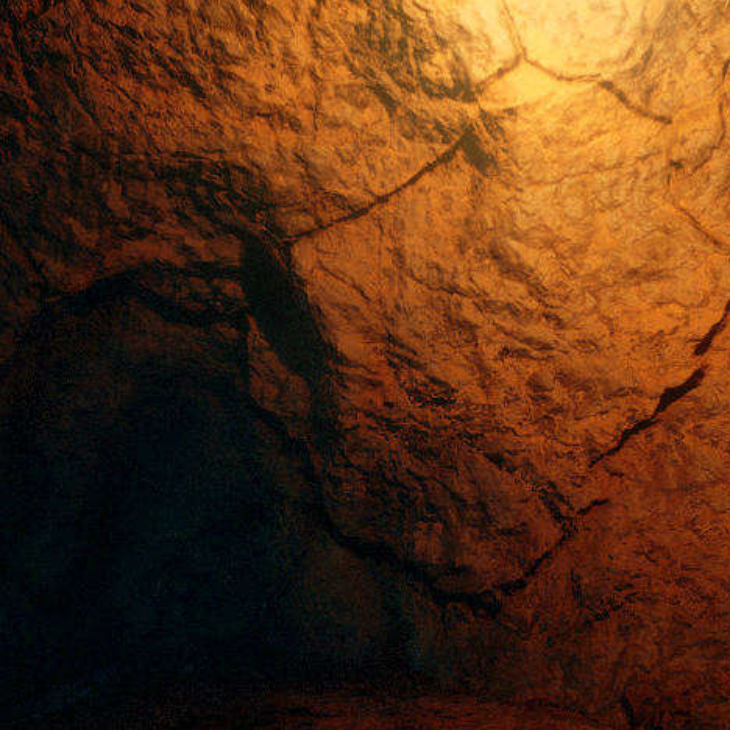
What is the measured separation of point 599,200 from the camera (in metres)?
3.95

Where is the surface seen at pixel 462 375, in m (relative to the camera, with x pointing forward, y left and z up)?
(4.38, -0.88, -0.11)

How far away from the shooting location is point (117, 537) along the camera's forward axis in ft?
17.2

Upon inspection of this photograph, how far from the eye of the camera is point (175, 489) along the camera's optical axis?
5583 mm

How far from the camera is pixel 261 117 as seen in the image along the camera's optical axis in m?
4.13

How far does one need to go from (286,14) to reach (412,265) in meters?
2.02

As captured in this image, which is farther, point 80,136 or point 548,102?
point 80,136

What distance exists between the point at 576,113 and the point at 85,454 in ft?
16.6

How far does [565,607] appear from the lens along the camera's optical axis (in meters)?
3.04

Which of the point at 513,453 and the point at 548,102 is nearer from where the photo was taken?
the point at 548,102

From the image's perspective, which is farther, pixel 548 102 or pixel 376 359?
pixel 376 359

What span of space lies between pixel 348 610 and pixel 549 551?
6.49 ft

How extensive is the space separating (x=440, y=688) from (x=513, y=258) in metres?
3.35

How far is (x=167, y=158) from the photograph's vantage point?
421 cm

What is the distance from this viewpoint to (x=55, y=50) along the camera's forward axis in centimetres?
370

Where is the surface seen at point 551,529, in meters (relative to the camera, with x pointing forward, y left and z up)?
(3.51, -1.40, -1.23)

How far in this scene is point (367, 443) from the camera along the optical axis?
4750 mm

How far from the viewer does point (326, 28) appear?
3824mm

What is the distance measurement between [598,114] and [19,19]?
3.94 m

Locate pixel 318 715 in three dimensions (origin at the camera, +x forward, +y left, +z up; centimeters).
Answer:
(288, 27, -212)

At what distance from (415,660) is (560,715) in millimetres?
1476

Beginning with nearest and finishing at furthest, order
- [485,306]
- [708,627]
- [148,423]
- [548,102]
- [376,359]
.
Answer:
[708,627], [548,102], [485,306], [376,359], [148,423]

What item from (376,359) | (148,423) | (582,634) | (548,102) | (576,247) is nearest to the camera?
(582,634)
